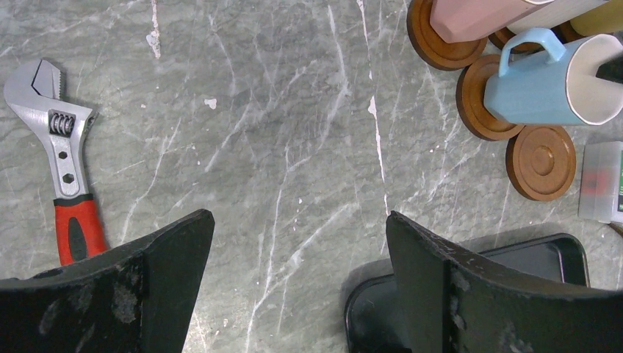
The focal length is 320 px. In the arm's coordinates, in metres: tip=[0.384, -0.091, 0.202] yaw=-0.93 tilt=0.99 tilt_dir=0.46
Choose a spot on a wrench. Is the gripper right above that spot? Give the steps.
Wrench: at (59, 120)
Going straight down, the gripper lands at: (256, 208)
Error right in the image ≈ -0.175 m
Error up in the image ≈ 0.075 m
Image right, in the arm's axes = (cos(yaw), sin(yaw)) = (cos(-0.93), sin(-0.93)) = (0.598, -0.802)
Image up, in the arm's axes = (-sin(yaw), cos(yaw)) = (0.802, 0.598)
Move = error right × image right + error up × image up = -0.175 × (0.598, -0.802) + 0.075 × (0.802, 0.598) = (-0.044, 0.185) m
Target = tip + move = (0.384, -0.091) + (-0.044, 0.185) = (0.340, 0.094) m
Length of the move = √((-0.044)² + 0.185²) = 0.190 m
Lined up (within 0.02 m)? 0.190 ≥ 0.02, so no
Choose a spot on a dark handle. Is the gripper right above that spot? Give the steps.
Dark handle: at (81, 240)
Going straight down, the gripper lands at: (256, 208)
Error right in the image ≈ -0.154 m
Error up in the image ≈ -0.030 m
Image right, in the arm's axes = (cos(yaw), sin(yaw)) = (cos(-0.93), sin(-0.93)) = (0.598, -0.802)
Image up, in the arm's axes = (-sin(yaw), cos(yaw)) = (0.802, 0.598)
Move = error right × image right + error up × image up = -0.154 × (0.598, -0.802) + (-0.030) × (0.802, 0.598) = (-0.116, 0.106) m
Target = tip + move = (0.384, -0.091) + (-0.116, 0.106) = (0.268, 0.015) m
Length of the move = √((-0.116)² + 0.106²) = 0.157 m
Lined up (within 0.02 m)? 0.157 ≥ 0.02, so no
